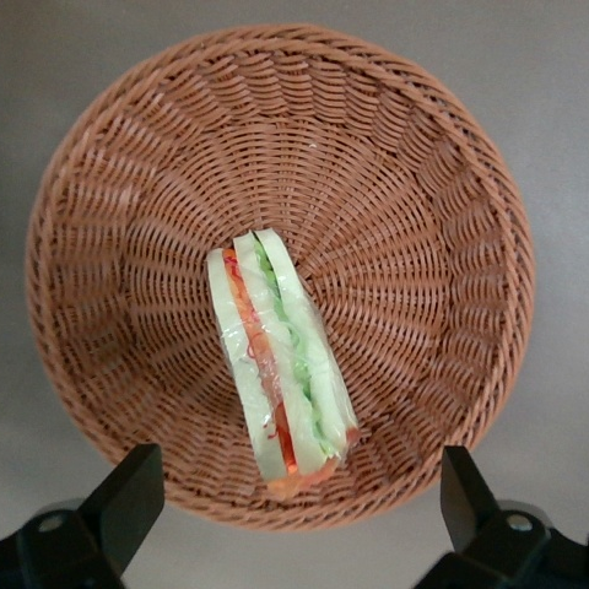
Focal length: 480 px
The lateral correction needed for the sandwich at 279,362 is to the left.
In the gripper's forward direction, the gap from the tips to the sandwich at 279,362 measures 3in.
